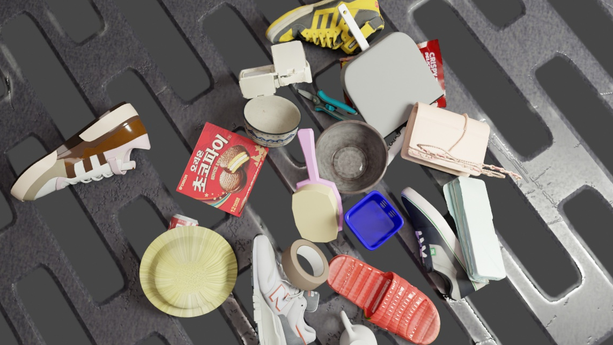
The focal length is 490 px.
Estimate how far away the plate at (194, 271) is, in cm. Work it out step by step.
Edge pixels: (139, 271), (237, 271)
True size across the view ~ 18.8 cm
Size in the image = 237 - 139 = 98 px
Depth = focal length * true size / size in the image = 490 * 18.8 / 98 = 94.0 cm
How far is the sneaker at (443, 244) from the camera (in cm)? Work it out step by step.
Edge pixels: (402, 190), (467, 295)
True size across the view ~ 23.7 cm
Size in the image = sqrt((467 - 402)**2 + (295 - 190)**2) = 123 px
Depth = focal length * true size / size in the image = 490 * 23.7 / 123 = 94.4 cm
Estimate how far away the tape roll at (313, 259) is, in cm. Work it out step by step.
Edge pixels: (304, 239), (304, 290)
True size across the view ~ 9.7 cm
Size in the image = 290 - 239 = 51 px
Depth = focal length * true size / size in the image = 490 * 9.7 / 51 = 93.2 cm
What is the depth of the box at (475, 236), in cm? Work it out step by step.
Edge pixels: (460, 176), (488, 282)
True size across the view ~ 20.3 cm
Size in the image = sqrt((488 - 460)**2 + (282 - 176)**2) = 110 px
Depth = focal length * true size / size in the image = 490 * 20.3 / 110 = 90.4 cm
